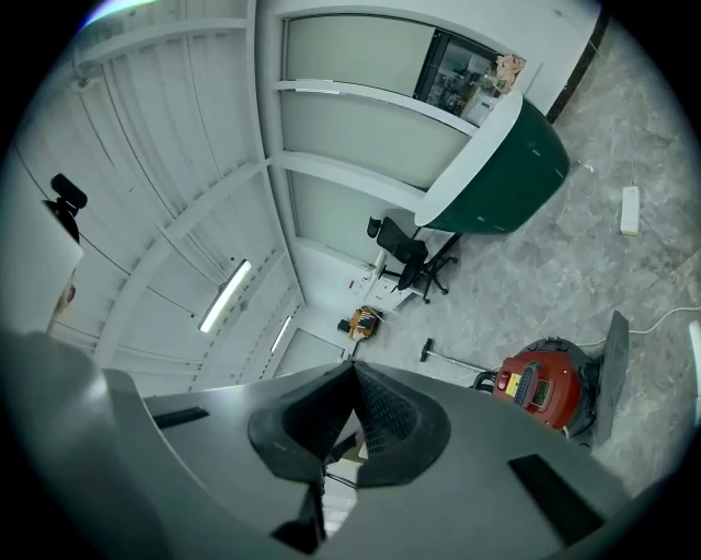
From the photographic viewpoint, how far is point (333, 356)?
6.23 metres

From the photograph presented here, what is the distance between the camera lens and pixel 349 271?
345.5cm

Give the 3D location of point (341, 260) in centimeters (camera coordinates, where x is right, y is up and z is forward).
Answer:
(-23.5, 44.4, 326.9)

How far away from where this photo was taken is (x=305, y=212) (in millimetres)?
2751

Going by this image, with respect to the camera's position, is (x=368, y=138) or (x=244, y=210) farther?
(x=244, y=210)

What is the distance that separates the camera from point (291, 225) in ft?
9.89

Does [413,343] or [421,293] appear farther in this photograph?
[421,293]

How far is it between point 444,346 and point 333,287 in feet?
10.96

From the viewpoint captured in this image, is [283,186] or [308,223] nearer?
[283,186]

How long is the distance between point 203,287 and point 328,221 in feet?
7.25

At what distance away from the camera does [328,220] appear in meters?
2.73

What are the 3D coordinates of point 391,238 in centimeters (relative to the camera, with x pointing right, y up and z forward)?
(51.3, 58.7, 212.2)

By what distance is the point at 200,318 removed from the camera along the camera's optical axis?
1952 mm

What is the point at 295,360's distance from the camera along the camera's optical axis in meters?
6.01

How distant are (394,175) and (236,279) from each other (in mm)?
2516

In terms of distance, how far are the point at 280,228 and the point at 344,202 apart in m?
1.36

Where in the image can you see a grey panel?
(609,373)

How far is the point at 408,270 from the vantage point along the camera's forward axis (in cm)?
201.3
